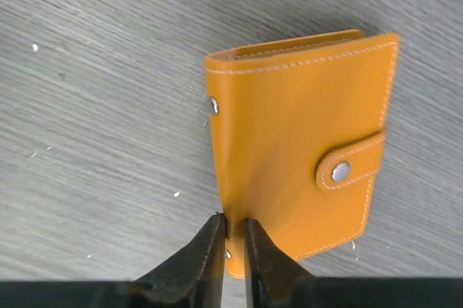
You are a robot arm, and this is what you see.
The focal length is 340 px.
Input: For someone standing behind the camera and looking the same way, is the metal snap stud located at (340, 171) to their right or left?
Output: right
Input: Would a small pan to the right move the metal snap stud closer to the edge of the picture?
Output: no
